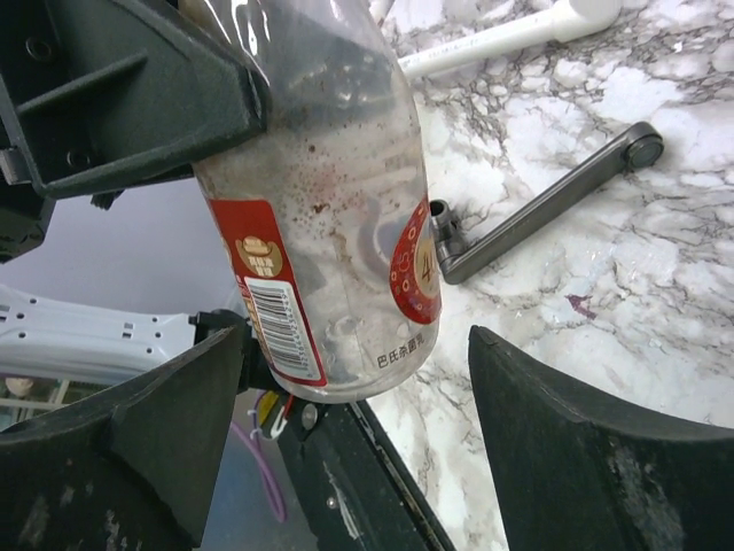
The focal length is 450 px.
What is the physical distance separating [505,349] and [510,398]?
20mm

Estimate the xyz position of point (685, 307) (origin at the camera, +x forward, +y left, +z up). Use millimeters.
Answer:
(275, -195, -18)

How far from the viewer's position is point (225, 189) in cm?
10.1

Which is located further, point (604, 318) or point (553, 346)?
point (553, 346)

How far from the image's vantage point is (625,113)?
33.9 cm

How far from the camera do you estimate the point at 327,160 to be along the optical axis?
0.09 metres

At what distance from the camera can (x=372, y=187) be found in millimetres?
101

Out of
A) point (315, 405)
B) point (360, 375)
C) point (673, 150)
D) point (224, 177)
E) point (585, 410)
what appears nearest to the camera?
point (585, 410)

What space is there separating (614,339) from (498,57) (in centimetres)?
31.4

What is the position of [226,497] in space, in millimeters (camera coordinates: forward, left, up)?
(640, 207, -314)

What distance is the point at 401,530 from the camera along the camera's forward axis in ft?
1.30

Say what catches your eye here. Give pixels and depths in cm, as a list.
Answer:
- white tube (505, 41): 41.7 cm

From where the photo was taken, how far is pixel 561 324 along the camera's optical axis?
0.33m

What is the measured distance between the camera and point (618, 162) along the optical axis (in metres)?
0.32

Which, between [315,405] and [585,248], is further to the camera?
[315,405]

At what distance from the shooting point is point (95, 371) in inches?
17.86

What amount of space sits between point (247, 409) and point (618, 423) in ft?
2.16

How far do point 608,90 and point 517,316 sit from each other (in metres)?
0.19
